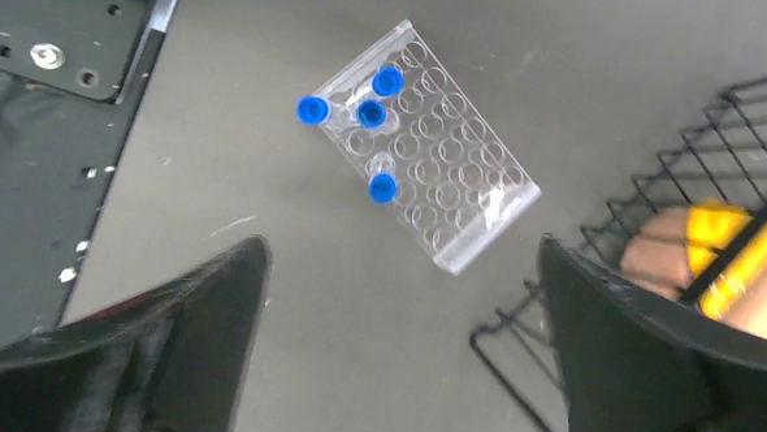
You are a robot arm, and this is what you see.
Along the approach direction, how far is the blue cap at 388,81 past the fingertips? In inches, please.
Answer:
4.2 in
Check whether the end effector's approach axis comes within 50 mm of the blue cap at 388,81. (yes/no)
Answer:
Yes
